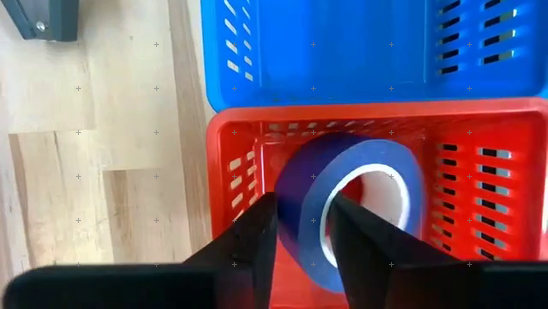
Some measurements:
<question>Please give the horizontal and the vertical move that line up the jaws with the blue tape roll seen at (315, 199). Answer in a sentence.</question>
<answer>The horizontal and vertical correction to target the blue tape roll seen at (315, 199) is 0.001 metres right and 0.009 metres up.</answer>
